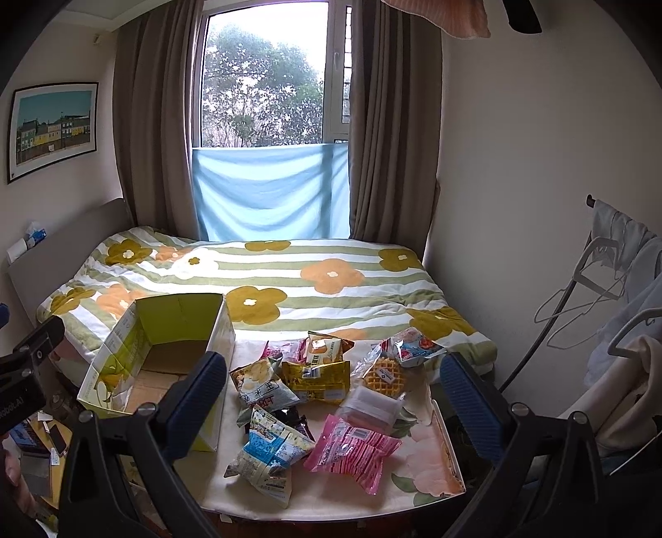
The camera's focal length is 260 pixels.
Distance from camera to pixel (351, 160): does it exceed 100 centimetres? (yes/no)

yes

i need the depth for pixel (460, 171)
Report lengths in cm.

108.8

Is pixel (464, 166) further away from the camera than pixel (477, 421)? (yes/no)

yes

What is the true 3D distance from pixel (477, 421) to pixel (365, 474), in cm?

29.9

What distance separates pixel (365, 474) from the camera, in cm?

28.0

